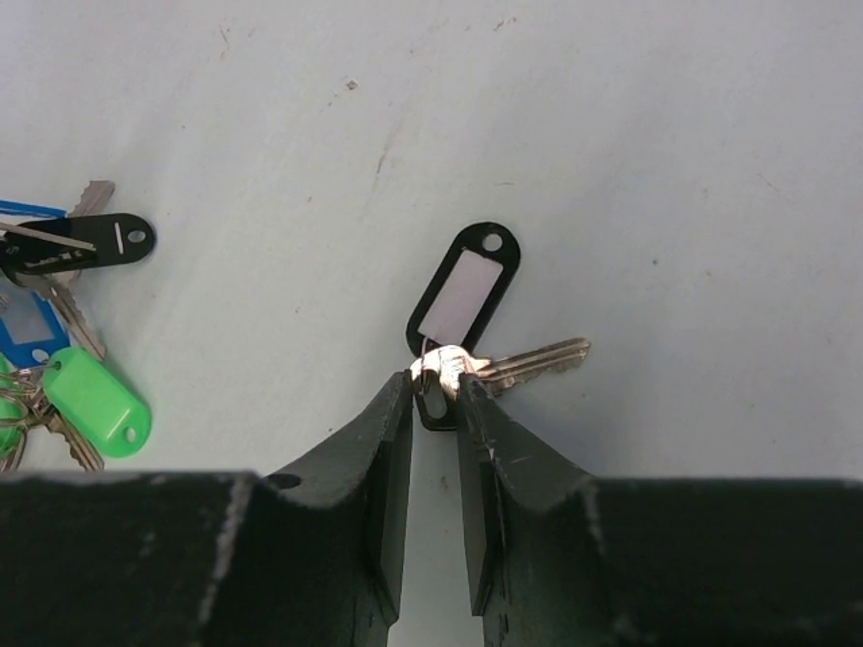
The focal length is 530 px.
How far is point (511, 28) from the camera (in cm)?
18.7
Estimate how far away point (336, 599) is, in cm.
6.0
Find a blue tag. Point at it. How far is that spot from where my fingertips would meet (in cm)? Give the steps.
Where the fingertips would meet: pixel (433, 386), depth ~ 14.9 cm
Blue tag: pixel (34, 336), depth ~ 19.6 cm
Forward = object depth - fingertip depth = 19.6 - 14.9 = 4.7 cm
Right of the fingertips ~ -15.1 cm
Down from the fingertips ~ -1.3 cm
Total distance = sqrt(forward**2 + right**2 + down**2) = sqrt(4.7**2 + (-15.1)**2 + (-1.3)**2) = 15.9 cm
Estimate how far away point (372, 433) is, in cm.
10.0
